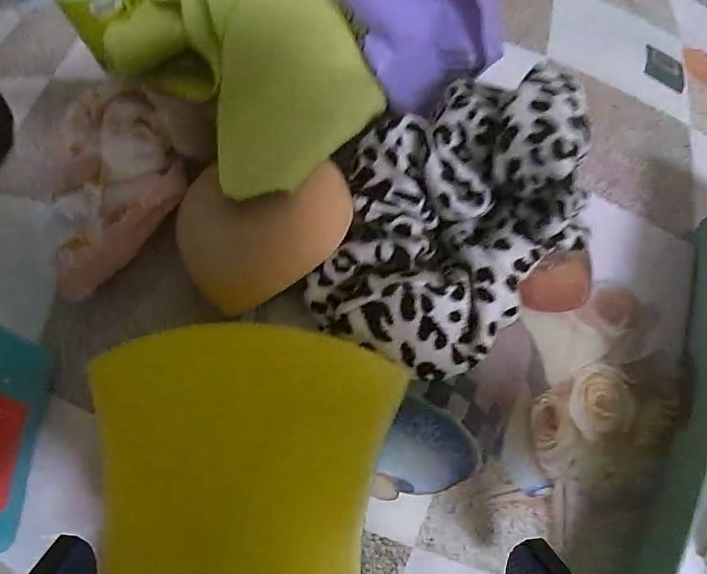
- What is the distance between the camera and the leopard scrunchie located at <464, 230>? No need to be exact.
- 12 cm
- Give me the range from the camera to the green cloth located at <272, 70>. No need to be exact.
- 12 cm
- Which one is more distant from the lens: the point at <377, 185> or the yellow sponge located at <236, 512>?
- the point at <377, 185>
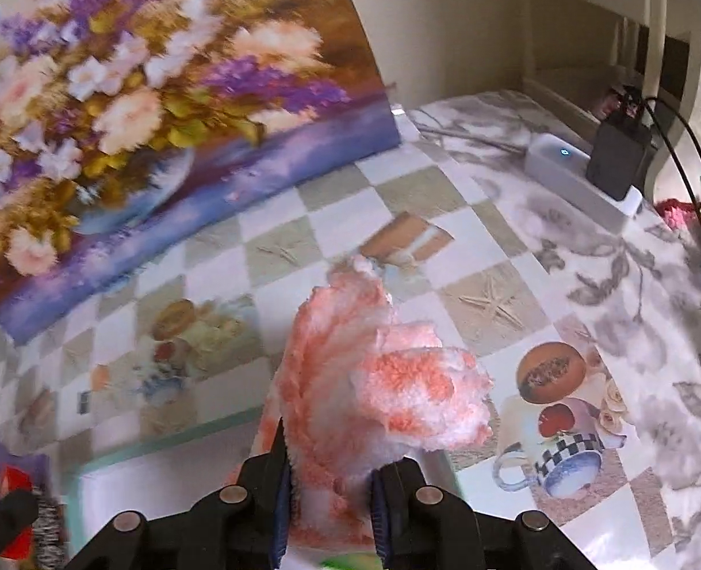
- What is the distance between the camera and the point at <320, 497>? No need to be exact.
- 8 cm
- Give me the range from the camera to the fluffy pink-and-white cloth located at <366, 384>. No need to be exact.
- 8 cm
- Which one is more distant from the lens: the checkered tablecloth located at <412, 205> or the point at <315, 562>?
- the checkered tablecloth located at <412, 205>
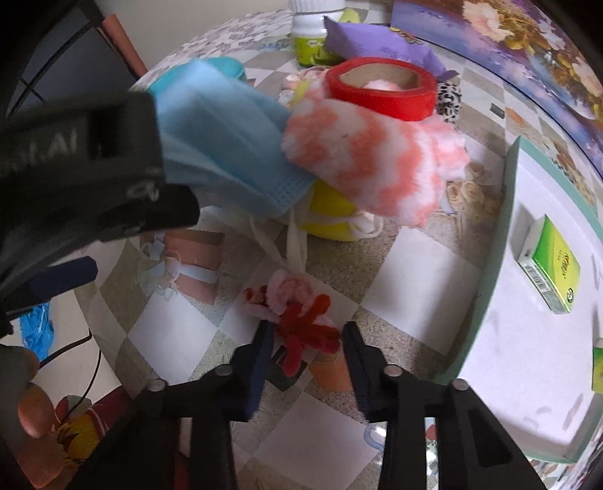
- What is the distance between the camera and the yellow sponge located at <331, 218>? No need to be exact.
- 11 cm
- Give me the range from the camera to the blue face mask located at <226, 151>. No need to be exact.
- 8 cm
- Which one is more distant from the lens: the pink-and-white fluffy cloth located at <369, 162> or the point at <268, 460>?
- the point at <268, 460>
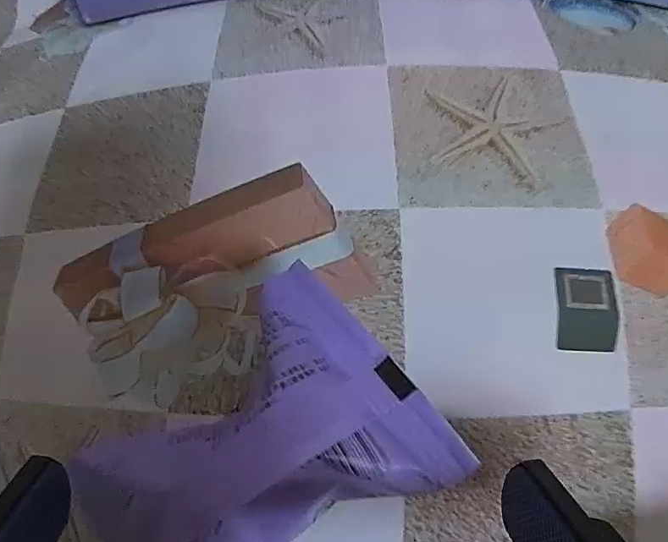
- What is the distance between the camera and the whole counter located at <306, 118>? No need to be exact.
- 17 cm
- Give me the range from the camera to the purple soft packet located at <273, 448>. No need to be exact.
- 9 cm
- Which one is more distant from the lens: the point at <217, 271> or the point at <30, 94>?
- the point at <30, 94>
